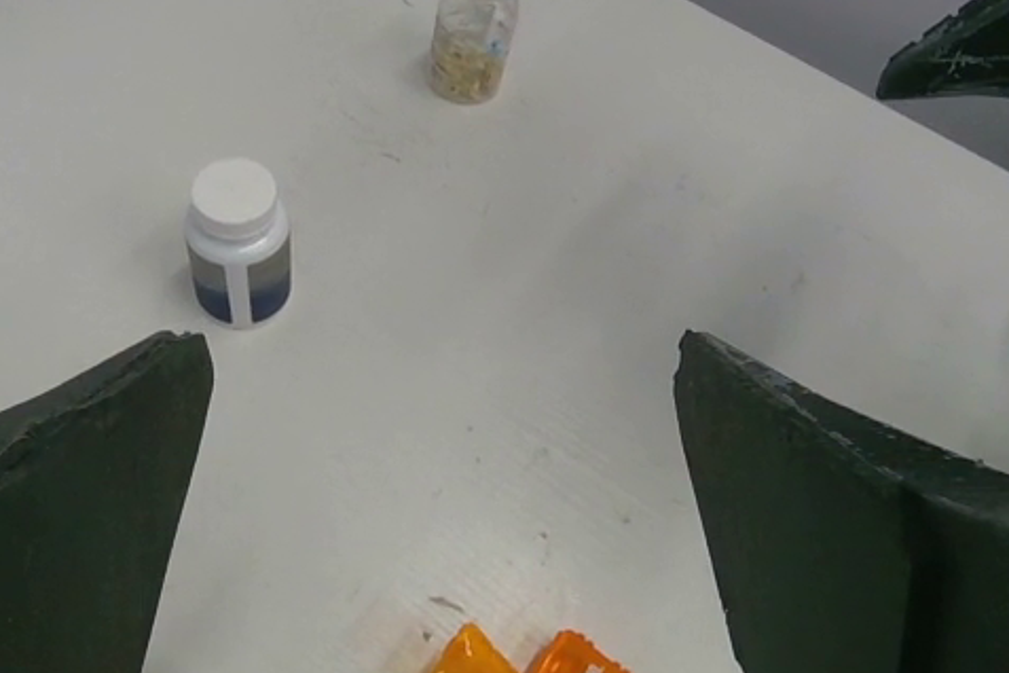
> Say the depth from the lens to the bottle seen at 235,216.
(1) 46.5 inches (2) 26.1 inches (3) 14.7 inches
(3) 14.7 inches
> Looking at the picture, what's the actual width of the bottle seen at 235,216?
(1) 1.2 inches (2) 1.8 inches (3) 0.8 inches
(2) 1.8 inches
